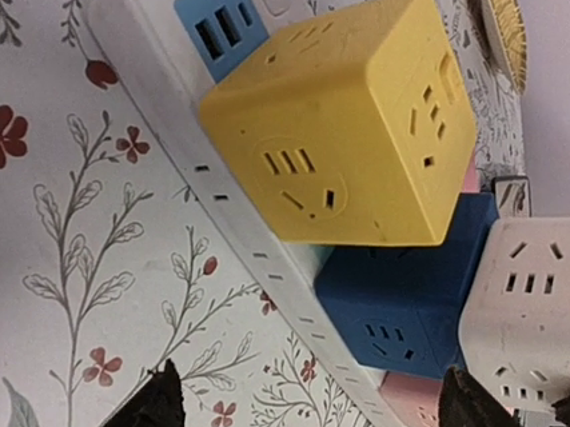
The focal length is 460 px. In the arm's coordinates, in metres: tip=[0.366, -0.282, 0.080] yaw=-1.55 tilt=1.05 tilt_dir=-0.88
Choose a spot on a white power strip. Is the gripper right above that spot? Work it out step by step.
White power strip: at (159, 59)
Going straight down, the gripper lands at: (131, 336)
Offset right in the image ≈ -0.012 m (measured in the arm's xy plane; from this camera angle, the point appears right of the landing spot)
Offset up in the image ≈ 0.084 m
Image right, in the arm's axes = (cos(yaw), sin(yaw)) = (cos(-1.55), sin(-1.55)) = (0.021, -1.000)
Image up, in the arm's axes = (-sin(yaw), cos(yaw)) = (1.000, 0.021)
Move = offset right × image right + offset up × image up = -0.012 × (0.021, -1.000) + 0.084 × (1.000, 0.021) = (0.084, 0.014) m
New position = tip + move = (0.366, -0.282) + (0.084, 0.014) = (0.450, -0.268) m
Length of the move = √(0.084² + 0.014²) = 0.085 m
Lined up (within 0.02 m)? 0.085 ≥ 0.02, so no
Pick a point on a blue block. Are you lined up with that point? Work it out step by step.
Blue block: at (393, 302)
Going straight down, the gripper lands at: (131, 336)
Offset right in the image ≈ 0.059 m
Offset up in the image ≈ 0.013 m
Image right, in the arm's axes = (cos(yaw), sin(yaw)) = (cos(-1.55), sin(-1.55)) = (0.021, -1.000)
Image up, in the arm's axes = (-sin(yaw), cos(yaw)) = (1.000, 0.021)
Move = offset right × image right + offset up × image up = 0.059 × (0.021, -1.000) + 0.013 × (1.000, 0.021) = (0.014, -0.059) m
New position = tip + move = (0.366, -0.282) + (0.014, -0.059) = (0.380, -0.341) m
Length of the move = √(0.014² + (-0.059)²) = 0.061 m
Lined up (within 0.02 m)? 0.061 ≥ 0.02, so no
